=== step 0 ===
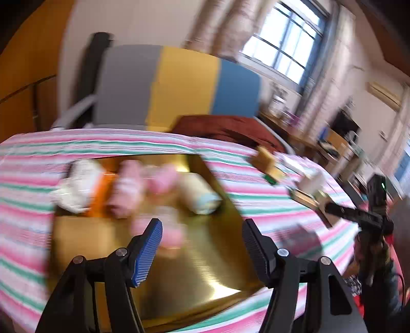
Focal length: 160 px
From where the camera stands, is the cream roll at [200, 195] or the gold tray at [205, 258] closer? The gold tray.
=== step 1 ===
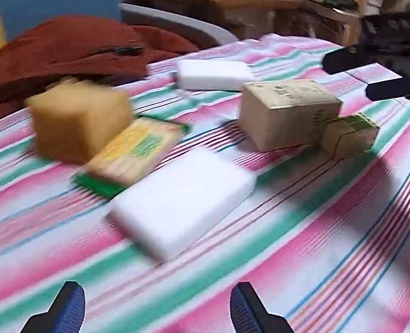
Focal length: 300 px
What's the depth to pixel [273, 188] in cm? 25.0 centimetres.
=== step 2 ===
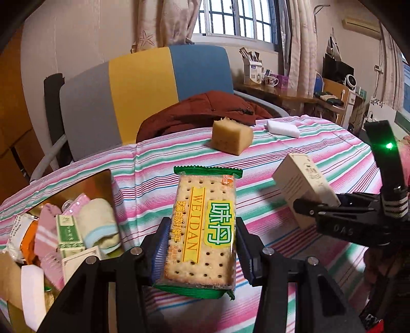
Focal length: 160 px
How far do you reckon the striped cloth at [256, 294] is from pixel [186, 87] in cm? 96.2 centimetres.
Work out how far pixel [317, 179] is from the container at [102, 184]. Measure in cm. 32.2 centimetres.
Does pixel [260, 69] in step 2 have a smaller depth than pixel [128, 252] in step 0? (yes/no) No.
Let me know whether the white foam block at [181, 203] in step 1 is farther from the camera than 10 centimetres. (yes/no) Yes.
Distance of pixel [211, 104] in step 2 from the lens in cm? 45.6 centimetres.
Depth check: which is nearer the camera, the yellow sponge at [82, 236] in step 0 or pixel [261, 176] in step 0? The yellow sponge at [82, 236] in step 0.
